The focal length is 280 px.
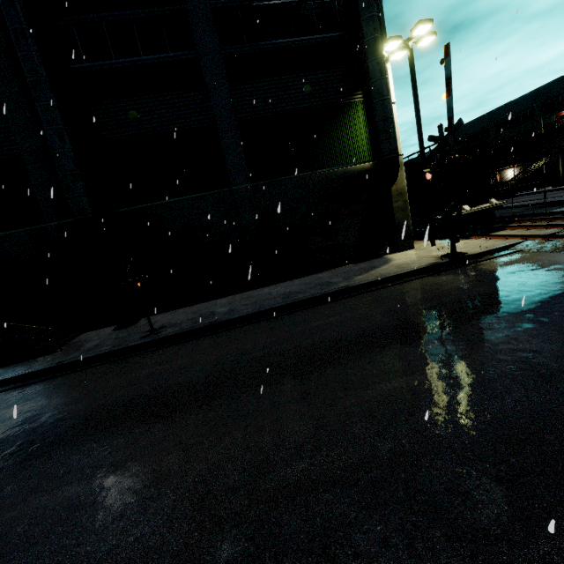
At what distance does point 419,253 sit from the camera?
14.0 meters

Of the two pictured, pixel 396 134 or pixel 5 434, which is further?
pixel 396 134

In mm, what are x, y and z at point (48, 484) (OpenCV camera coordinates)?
(-3516, 3040, 4238)

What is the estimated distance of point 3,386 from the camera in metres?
8.77

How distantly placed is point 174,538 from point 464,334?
5.93 meters

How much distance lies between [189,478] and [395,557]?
2.59 metres

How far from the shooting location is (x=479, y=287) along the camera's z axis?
8.28 metres

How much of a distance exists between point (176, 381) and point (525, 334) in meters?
7.36

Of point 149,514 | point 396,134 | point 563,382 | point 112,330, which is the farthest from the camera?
point 396,134

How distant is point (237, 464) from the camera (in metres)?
3.81

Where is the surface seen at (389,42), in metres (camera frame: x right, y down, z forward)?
(4.93, -10.92, 12.88)

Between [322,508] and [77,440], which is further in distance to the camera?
[77,440]

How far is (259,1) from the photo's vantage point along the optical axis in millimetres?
12531

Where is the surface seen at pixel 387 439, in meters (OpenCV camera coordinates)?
(1.37, 2.05, 3.68)

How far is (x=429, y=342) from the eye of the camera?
5852mm

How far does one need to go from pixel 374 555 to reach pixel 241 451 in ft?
6.82

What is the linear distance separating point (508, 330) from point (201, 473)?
20.1 feet

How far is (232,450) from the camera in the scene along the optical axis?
161 inches

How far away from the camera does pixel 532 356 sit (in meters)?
4.67

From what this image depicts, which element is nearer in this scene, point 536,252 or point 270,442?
point 270,442

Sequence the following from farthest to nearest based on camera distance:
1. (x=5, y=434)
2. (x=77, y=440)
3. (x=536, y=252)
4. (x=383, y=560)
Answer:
(x=536, y=252), (x=5, y=434), (x=77, y=440), (x=383, y=560)

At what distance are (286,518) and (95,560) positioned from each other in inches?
81.4

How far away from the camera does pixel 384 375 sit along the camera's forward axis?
5051 mm
